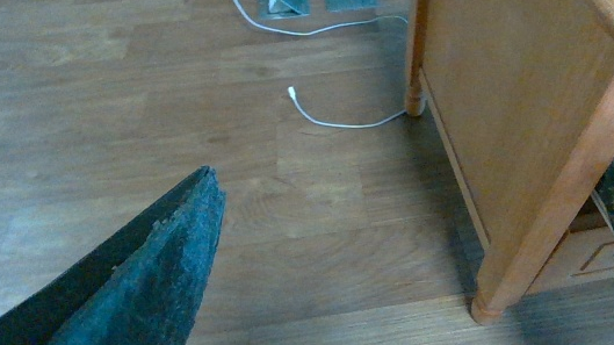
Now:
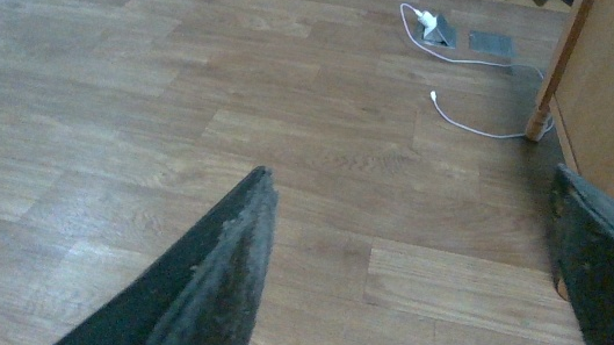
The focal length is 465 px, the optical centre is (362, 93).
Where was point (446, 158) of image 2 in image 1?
[320, 177]
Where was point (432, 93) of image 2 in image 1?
[290, 89]
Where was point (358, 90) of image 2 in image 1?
[199, 114]
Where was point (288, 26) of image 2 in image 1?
[97, 47]
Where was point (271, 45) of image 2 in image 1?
[77, 84]
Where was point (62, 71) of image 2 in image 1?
out of view
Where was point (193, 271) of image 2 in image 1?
on the gripper
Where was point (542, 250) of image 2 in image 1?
[448, 266]
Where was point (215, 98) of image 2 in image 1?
[10, 192]
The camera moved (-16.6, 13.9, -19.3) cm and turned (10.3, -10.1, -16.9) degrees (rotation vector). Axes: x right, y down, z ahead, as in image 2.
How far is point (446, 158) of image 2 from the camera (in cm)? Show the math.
In image 1: (320, 177)
Lens distortion: small
With the camera's turn undone = (320, 177) rotated by (-10.3, 10.1, 16.9) degrees = (365, 261)
Disparity in y = 261 - 158 = 103 px
Pixels from centre = 261 - 93 = 168 px
Depth = (focal length × move down - pixels from centre × move ahead) / disparity = (465 × 13.9 - 168 × (-19.3)) / 103 = (6463.5 - (-3242.4)) / 103 = 9705.9 / 103 = 94.2 cm
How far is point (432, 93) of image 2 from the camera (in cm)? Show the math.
In image 1: (290, 89)
Lens distortion: small
With the camera's turn undone = (290, 89) rotated by (-10.3, 10.1, 16.9) degrees = (363, 163)
Disparity in y = 163 - 93 = 70 px
Pixels from centre = 163 - 93 = 70 px
Depth = (focal length × move down - pixels from centre × move ahead) / disparity = (465 × 13.9 - 70 × (-19.3)) / 70 = (6463.5 - (-1351)) / 70 = 7814.5 / 70 = 111.6 cm
